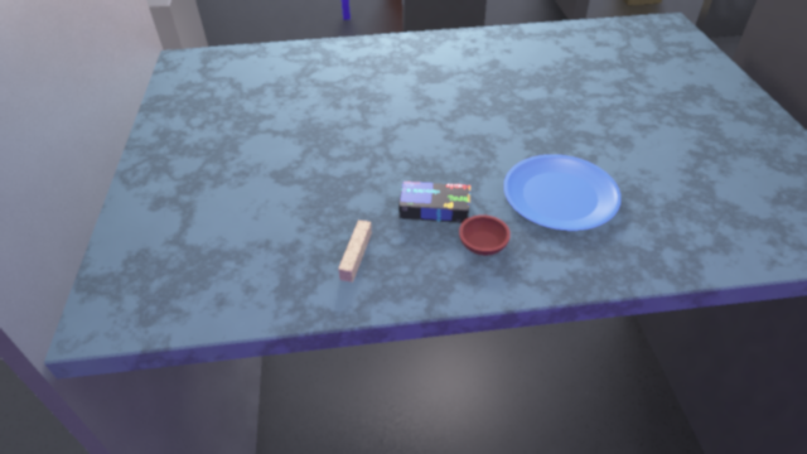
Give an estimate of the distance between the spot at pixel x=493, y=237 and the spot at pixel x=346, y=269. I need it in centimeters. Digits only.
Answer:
17
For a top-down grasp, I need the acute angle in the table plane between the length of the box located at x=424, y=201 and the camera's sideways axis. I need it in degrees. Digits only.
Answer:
7
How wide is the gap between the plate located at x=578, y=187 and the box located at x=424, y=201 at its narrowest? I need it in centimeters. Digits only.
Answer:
4
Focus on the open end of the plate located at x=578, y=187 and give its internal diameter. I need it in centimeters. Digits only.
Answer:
13
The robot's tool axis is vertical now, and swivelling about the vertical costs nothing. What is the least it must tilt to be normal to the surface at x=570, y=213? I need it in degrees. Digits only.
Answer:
1
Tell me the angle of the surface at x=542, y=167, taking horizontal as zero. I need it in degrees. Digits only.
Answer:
20
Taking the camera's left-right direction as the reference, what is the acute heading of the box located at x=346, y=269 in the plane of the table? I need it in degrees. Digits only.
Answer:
77
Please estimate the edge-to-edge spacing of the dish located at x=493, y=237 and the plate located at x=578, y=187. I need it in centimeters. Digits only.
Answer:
3
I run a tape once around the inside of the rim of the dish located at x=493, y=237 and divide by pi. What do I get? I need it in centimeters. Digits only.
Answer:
5
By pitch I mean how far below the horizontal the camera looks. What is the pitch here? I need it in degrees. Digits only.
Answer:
45
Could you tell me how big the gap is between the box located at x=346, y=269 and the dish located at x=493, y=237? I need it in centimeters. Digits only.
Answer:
10
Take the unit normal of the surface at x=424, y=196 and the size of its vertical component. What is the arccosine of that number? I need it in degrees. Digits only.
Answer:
0
